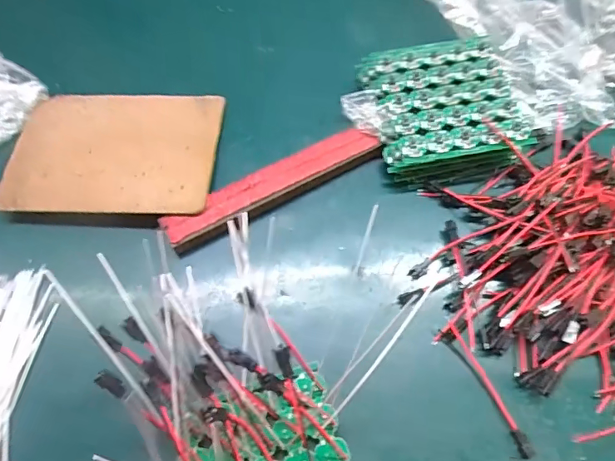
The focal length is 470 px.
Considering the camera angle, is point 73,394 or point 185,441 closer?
point 185,441

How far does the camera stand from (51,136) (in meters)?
0.413

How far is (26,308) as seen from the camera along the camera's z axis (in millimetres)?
347

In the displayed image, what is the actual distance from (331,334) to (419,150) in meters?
0.162

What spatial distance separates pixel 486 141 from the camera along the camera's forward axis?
0.381m

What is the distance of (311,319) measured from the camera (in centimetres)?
35.6

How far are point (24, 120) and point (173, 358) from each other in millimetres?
301

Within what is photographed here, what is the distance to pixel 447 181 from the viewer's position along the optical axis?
15.89 inches

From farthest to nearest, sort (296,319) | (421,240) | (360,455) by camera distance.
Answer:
(421,240)
(296,319)
(360,455)

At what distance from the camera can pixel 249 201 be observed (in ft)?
1.237

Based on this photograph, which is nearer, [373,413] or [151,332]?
[151,332]

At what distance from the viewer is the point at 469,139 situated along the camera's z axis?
383mm

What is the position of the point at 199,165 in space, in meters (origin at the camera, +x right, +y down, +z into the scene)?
(-0.091, -0.055, 0.394)

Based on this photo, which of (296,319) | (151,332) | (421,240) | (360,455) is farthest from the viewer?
(421,240)

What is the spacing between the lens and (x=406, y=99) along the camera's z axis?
0.401m

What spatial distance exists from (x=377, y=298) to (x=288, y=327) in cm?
7.2

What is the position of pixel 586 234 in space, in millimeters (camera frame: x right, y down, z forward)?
(213, 3, 361)

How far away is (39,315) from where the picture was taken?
0.346 metres

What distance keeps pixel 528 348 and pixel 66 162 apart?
400 mm

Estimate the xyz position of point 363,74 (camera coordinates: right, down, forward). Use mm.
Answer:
(51, -144, 431)

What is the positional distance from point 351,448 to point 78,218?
0.901 feet

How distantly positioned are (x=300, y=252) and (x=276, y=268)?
0.074 feet

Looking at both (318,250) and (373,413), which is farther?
(318,250)
